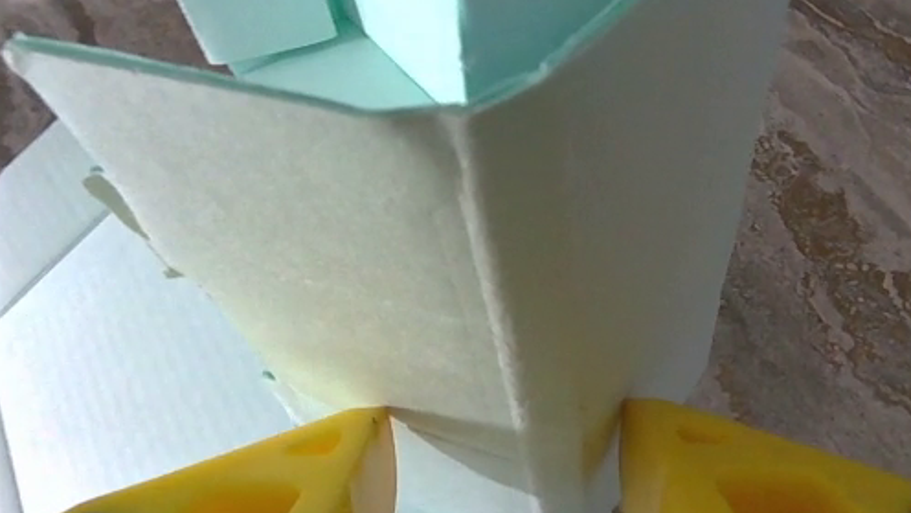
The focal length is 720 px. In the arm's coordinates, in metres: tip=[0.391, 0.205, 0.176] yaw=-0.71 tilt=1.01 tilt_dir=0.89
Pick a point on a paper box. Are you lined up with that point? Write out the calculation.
Paper box: pixel (494, 265)
Going straight down, the gripper lands at: (508, 438)
Offset right in the image: about 0.001 m
Offset up in the image: about 0.006 m
Image right, in the arm's axes = (cos(yaw), sin(yaw)) = (cos(-0.71), sin(-0.71)) = (0.758, -0.652)
Image up, in the arm's axes = (-sin(yaw), cos(yaw)) = (0.652, 0.758)
Move = offset right * image right + offset up * image up = 0.001 * (0.758, -0.652) + 0.006 * (0.652, 0.758) = (0.005, 0.004) m
Target = tip + move = (0.391, 0.205) + (0.005, 0.004) = (0.396, 0.209) m
Length of the move = sqrt(0.005^2 + 0.004^2) = 0.006 m
Lined up (within 0.02 m)? 0.006 < 0.02, so yes
